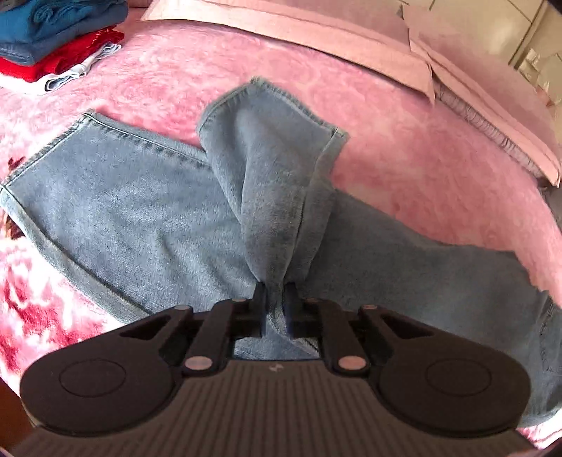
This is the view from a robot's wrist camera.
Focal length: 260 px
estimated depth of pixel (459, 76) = 487 millimeters
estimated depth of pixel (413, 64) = 474 millimeters
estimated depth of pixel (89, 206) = 191 millimeters
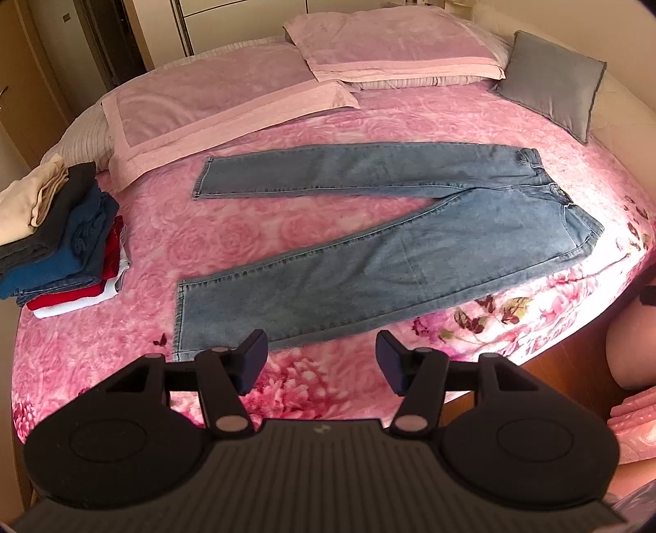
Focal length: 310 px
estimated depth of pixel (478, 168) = 672 millimeters
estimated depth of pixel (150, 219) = 656 millimeters
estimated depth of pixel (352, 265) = 537 millimeters
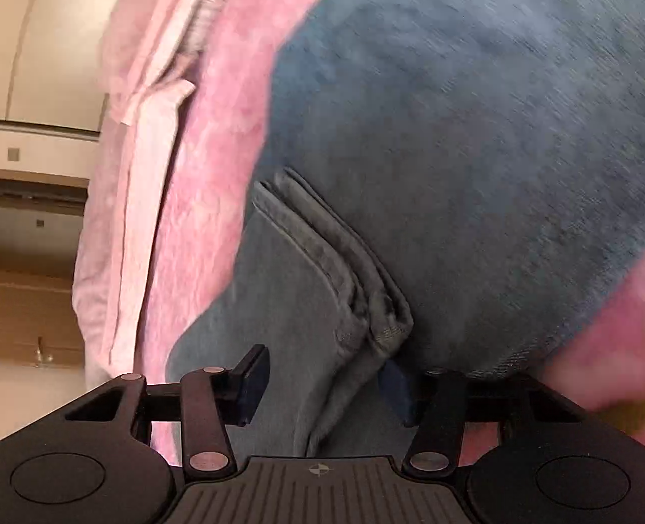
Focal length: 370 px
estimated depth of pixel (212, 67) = 579 millimeters
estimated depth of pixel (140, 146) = 625 millimeters
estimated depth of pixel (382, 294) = 141 millimeters
